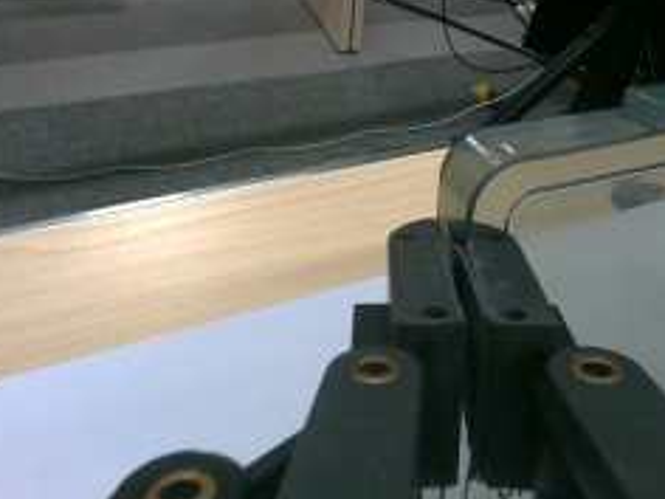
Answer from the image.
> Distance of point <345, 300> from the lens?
About 10.8 inches
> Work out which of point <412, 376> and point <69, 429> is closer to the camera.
Point <412, 376>
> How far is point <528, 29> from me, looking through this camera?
About 54.5 inches
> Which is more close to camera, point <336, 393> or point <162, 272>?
Point <336, 393>
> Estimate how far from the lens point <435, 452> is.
About 3.2 inches
